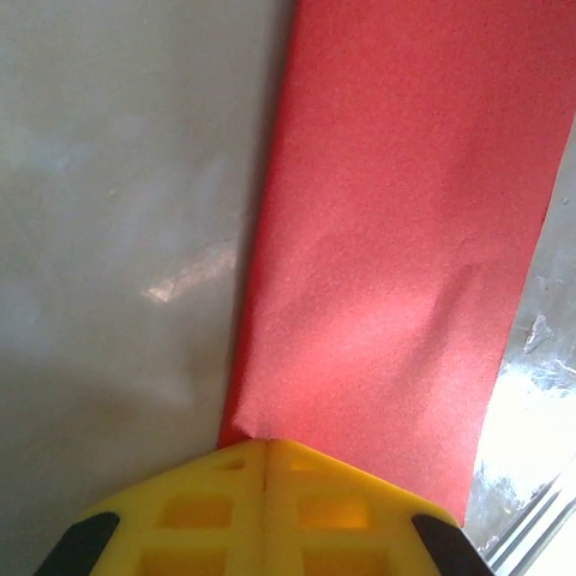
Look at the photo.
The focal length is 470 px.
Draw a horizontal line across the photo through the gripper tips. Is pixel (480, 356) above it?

Yes.

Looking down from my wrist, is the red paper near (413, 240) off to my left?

No.

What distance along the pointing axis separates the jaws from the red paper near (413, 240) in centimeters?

Approximately 2.4 cm.

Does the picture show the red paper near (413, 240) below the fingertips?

No.

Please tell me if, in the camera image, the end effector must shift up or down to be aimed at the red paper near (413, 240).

Up.

